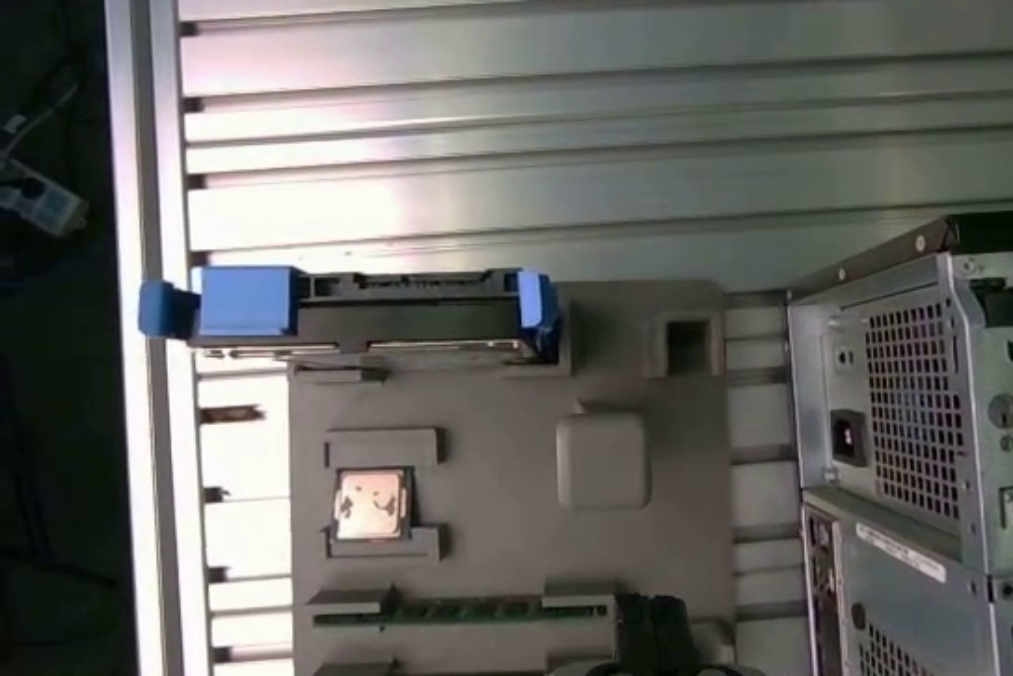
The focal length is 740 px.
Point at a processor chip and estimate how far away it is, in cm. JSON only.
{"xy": [369, 498], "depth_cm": 35.4}
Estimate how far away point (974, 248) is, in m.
0.211
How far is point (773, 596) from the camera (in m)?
0.374
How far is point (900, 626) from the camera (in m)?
0.261
